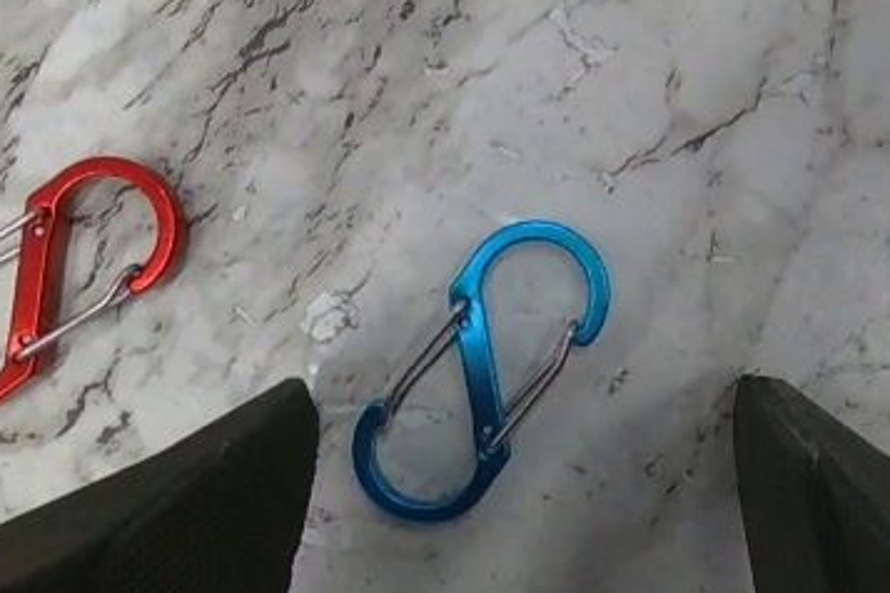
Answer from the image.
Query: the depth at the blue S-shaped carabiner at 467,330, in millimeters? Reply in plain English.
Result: Seen from the camera, the blue S-shaped carabiner at 467,330 lies at a depth of 151 mm.
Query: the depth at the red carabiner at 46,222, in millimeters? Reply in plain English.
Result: Seen from the camera, the red carabiner at 46,222 lies at a depth of 147 mm.
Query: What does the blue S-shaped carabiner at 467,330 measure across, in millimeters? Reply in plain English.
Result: Edge to edge, the blue S-shaped carabiner at 467,330 spans 19 mm.
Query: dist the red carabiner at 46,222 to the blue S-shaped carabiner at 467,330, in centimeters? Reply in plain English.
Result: The 3D distance between the red carabiner at 46,222 and the blue S-shaped carabiner at 467,330 comes to 6.6 cm.
